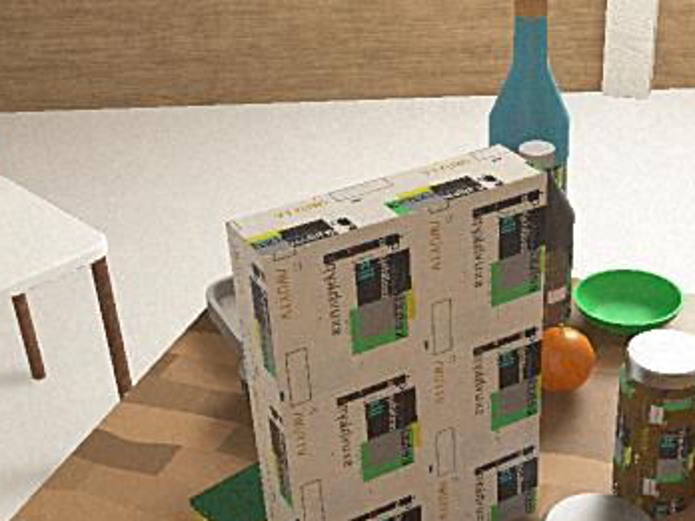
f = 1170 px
nearer to lens (the jar at (662, 422) / the spot at pixel (364, 252)): the spot at pixel (364, 252)
proximity winner the spot at pixel (254, 302) vs the spot at pixel (522, 118): the spot at pixel (254, 302)
the spot at pixel (140, 324)/the spot at pixel (394, 428) farther from lens: the spot at pixel (140, 324)
the box at (394, 364) range from camera: 75.9cm
Distance (the box at (394, 364), the jar at (662, 422)): 21.3cm
the spot at pixel (444, 350) distance to camera: 77.4cm
depth to the spot at pixel (320, 460): 76.3cm
